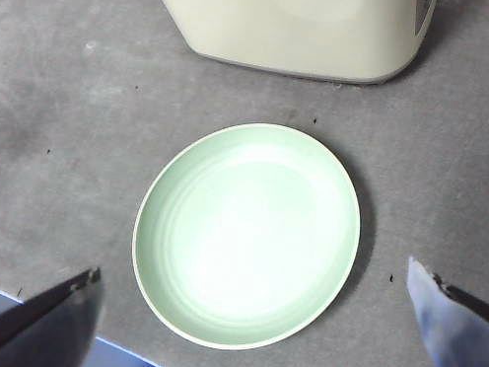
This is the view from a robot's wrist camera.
Sweeping sideways from the photo's centre, which direction gets you to the toaster before you hit the edge, right or left?
right

If this image were spun half a turn, would the gripper appear right of the toaster?
yes

